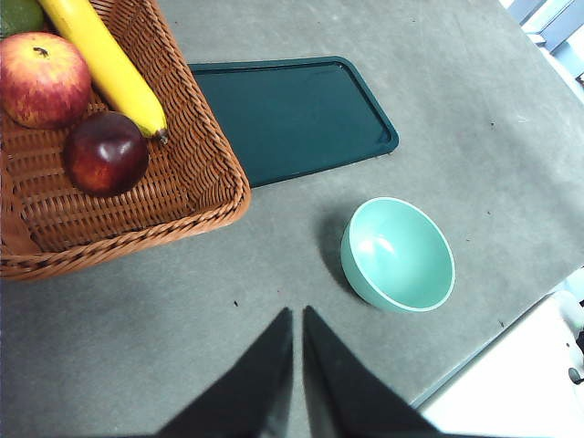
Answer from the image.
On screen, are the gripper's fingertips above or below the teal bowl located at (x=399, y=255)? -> Below
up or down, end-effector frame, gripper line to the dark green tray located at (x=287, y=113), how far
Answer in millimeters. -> Up: 16 mm
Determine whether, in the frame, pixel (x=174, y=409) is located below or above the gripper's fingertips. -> Below
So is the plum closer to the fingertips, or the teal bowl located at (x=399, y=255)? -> The plum
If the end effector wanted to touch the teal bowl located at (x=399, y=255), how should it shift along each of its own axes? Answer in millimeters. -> Right: 110 mm, then down: 127 mm, then forward: 312 mm
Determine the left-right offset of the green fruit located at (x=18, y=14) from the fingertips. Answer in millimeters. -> Left: 232 mm
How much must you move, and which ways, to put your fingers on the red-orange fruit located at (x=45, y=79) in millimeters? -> Left: 191 mm, then up: 60 mm, then forward: 223 mm
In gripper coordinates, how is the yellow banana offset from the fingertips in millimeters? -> Left: 170 mm, then up: 71 mm, then forward: 284 mm
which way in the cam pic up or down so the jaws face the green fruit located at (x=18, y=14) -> Up
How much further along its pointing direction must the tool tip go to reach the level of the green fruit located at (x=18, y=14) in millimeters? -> 273 mm
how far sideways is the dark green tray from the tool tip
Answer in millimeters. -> Left: 15 mm
